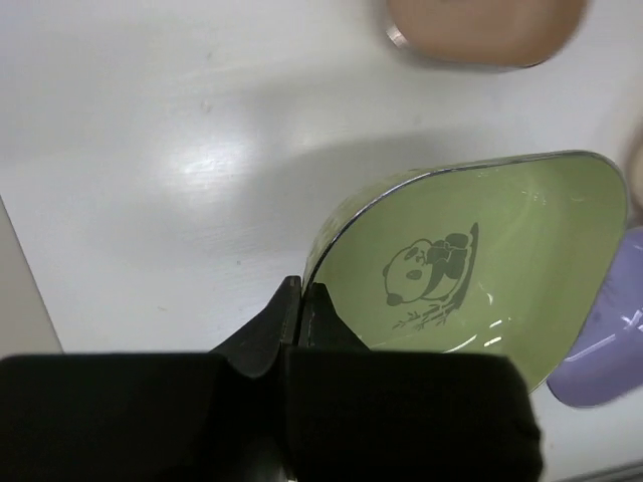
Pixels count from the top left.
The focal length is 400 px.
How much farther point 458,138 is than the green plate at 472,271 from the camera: 11.2 cm.
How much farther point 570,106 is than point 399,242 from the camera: 13.7 cm.
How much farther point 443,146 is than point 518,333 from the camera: 10.2 cm.
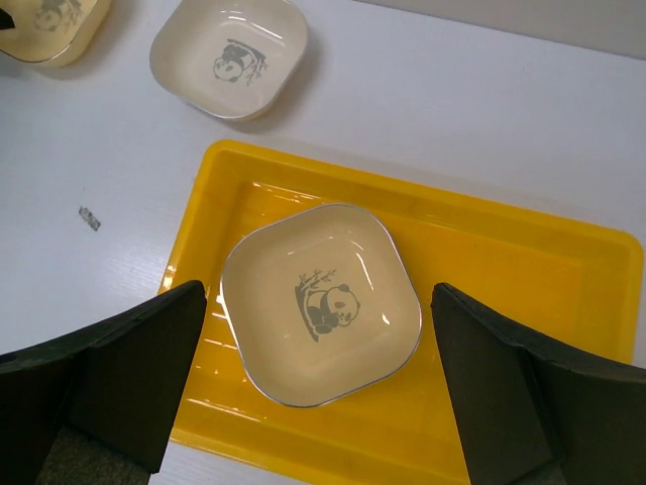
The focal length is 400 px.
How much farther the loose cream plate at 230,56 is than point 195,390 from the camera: 6.7 cm.
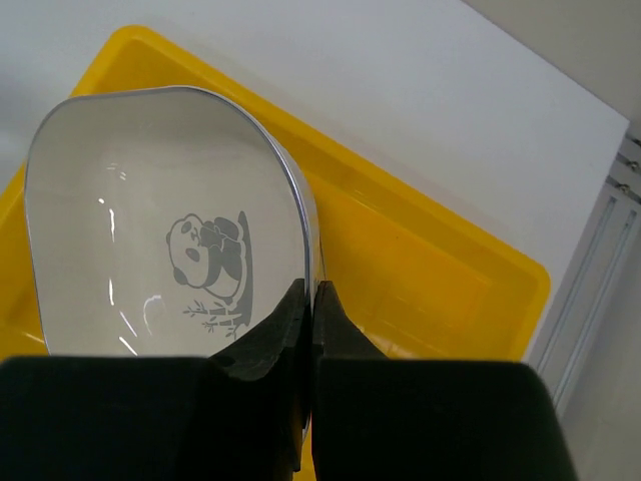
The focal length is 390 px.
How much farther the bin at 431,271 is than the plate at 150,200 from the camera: 16.7 cm.
